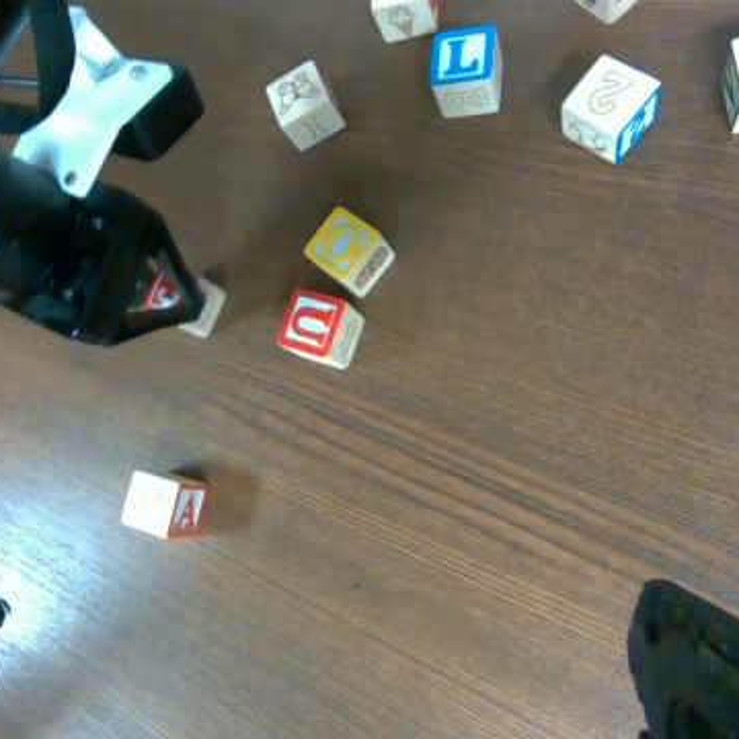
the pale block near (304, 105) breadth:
0.031 metres
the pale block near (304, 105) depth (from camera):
0.363 metres
